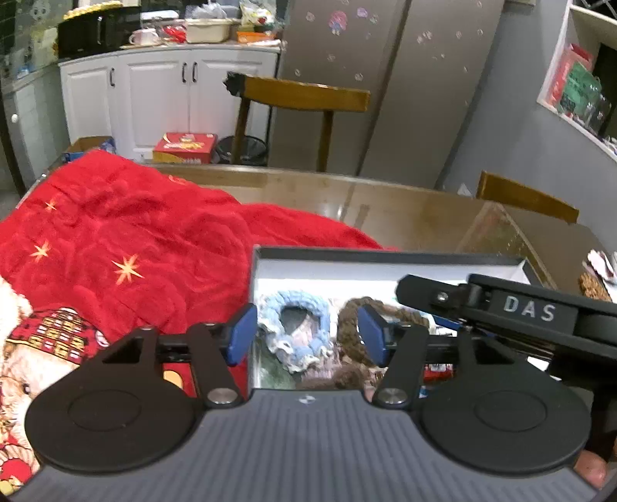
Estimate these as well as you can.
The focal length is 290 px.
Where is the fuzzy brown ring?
It is in the white box on the table, next to the fuzzy blue ring.
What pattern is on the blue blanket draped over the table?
The blanket is red, not blue, and it has gold stars on it.
What's the range from the camera to the surface at [136, 243]? Roughly is fine. Say it as you would aloud.
twenty-five centimetres
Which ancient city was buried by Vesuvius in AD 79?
Pompeii was buried by the eruption of Vesuvius in AD 79.
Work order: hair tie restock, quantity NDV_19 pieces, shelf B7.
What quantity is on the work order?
The work order lists a quantity of NDV_19 pieces.
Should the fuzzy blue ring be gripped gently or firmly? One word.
Gently
